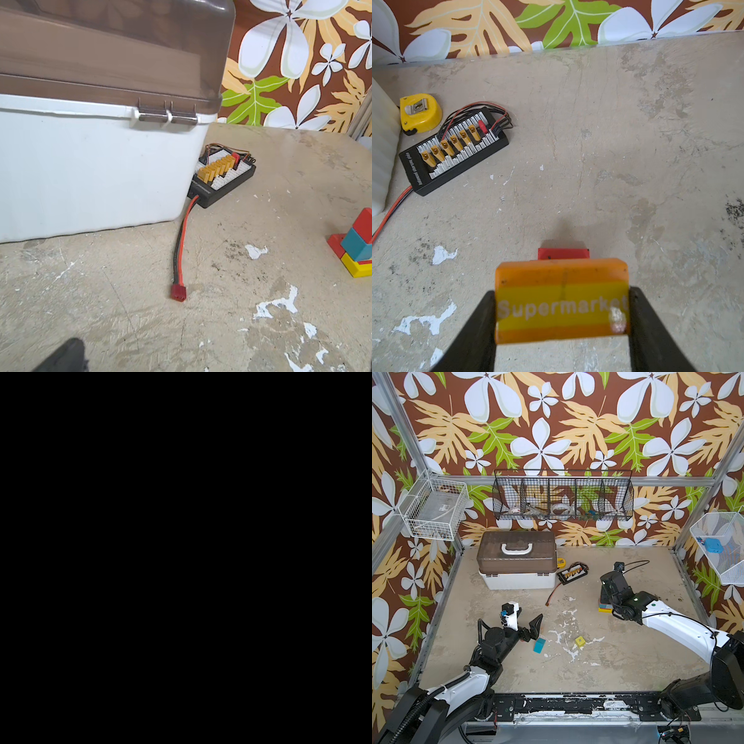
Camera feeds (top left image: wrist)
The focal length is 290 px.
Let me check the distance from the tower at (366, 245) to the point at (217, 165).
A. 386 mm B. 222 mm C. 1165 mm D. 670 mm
B
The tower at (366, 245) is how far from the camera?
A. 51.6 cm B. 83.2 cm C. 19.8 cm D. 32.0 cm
D
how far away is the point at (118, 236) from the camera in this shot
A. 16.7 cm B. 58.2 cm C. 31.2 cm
C
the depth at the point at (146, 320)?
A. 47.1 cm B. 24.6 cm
B
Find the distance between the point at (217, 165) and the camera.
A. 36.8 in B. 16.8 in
B
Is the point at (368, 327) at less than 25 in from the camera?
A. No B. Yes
B
